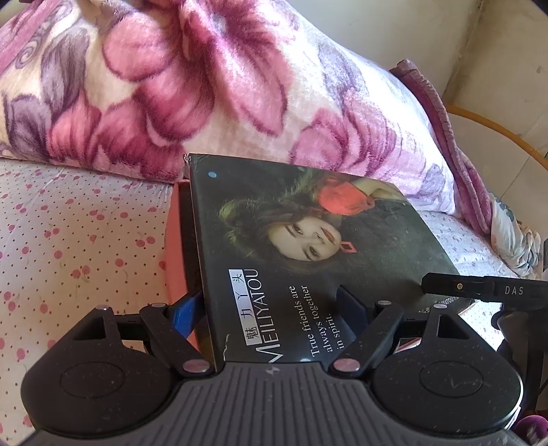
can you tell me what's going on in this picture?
black gripper fingers are around a dark box with a woman's face and red flowers on its lid, on dotted bedding in front of a floral pillow or blanket.

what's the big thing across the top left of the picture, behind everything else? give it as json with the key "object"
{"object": "floral pillow or blanket"}

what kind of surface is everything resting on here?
it's all on pale fabric covered in small coloured dots, like a bed sheet.

How far is the dark box at pixel (x=308, y=240) from point (x=200, y=214) (cm)? A rough figure will do. Reply in plain English.
7 cm or so.

